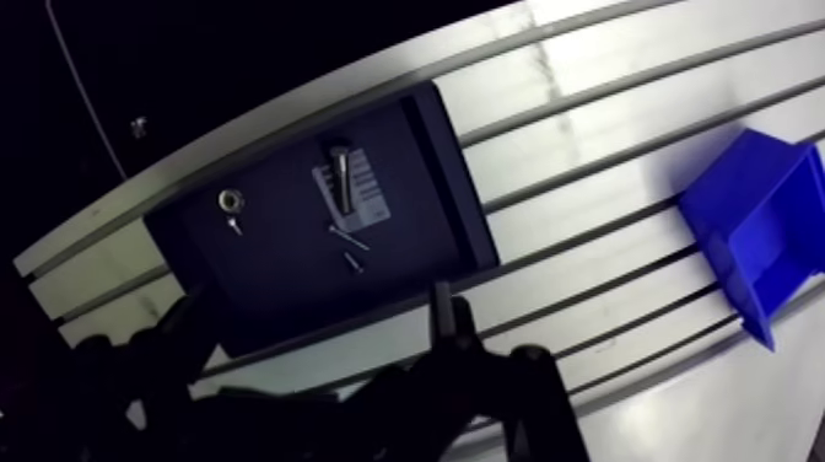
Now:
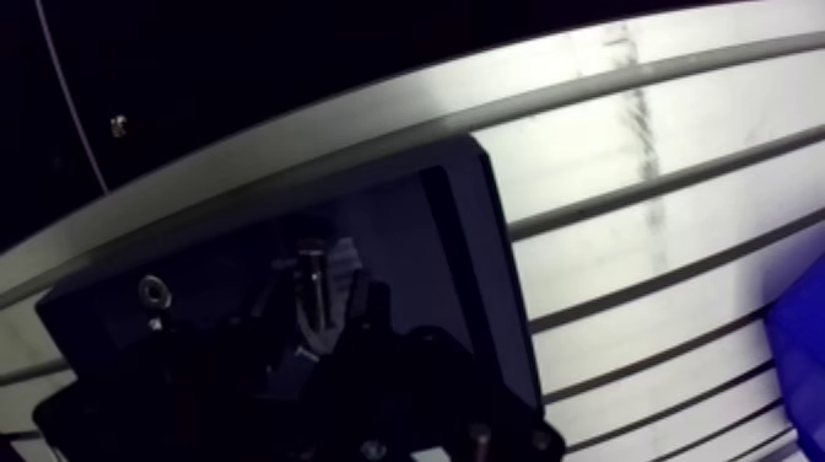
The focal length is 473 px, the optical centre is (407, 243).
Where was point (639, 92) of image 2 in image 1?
[538, 45]
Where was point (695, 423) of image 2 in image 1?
[639, 297]
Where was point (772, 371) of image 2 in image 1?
[699, 254]
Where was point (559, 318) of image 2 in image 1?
[507, 202]
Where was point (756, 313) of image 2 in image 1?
[670, 201]
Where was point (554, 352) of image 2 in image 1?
[507, 227]
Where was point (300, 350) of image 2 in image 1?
[332, 228]
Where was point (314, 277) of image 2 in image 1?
[341, 172]
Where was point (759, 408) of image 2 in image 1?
[698, 289]
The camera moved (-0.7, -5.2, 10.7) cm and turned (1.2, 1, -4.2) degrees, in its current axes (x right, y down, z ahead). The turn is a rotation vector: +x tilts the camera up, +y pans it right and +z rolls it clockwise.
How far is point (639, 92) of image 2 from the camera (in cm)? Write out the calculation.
In image 1: (538, 45)
Lens distortion: too large to triangulate
Depth by eye ≈ 16.9 cm
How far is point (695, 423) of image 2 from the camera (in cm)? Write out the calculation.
In image 1: (639, 297)
Lens distortion: too large to triangulate
Depth by eye ≈ 25.1 cm
